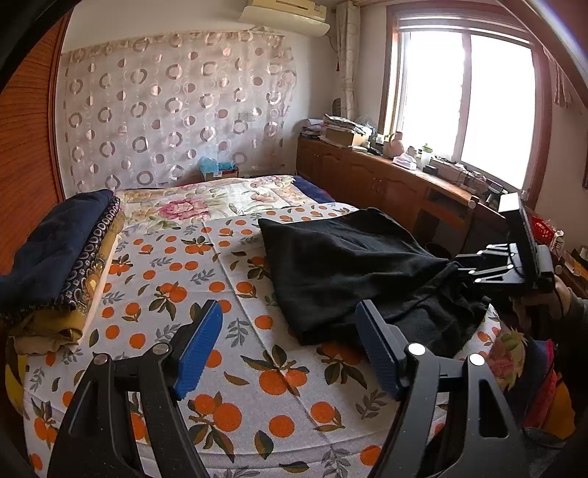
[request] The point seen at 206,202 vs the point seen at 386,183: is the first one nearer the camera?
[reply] Yes
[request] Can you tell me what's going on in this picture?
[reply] Gripper arms reach over a bed with a patterned sheet, where a dark piece of clothing is spread out in a bedroom with a wooden cabinet along the wall.
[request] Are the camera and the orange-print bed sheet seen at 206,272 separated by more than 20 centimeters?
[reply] Yes
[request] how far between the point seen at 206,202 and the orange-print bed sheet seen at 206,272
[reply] 95 centimeters
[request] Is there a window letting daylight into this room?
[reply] Yes, there is a bright window on the right side of the room.
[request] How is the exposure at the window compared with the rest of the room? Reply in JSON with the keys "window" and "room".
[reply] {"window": "overexposed", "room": "clearly visible"}
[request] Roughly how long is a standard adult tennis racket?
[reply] About 27 inches (69 cm)
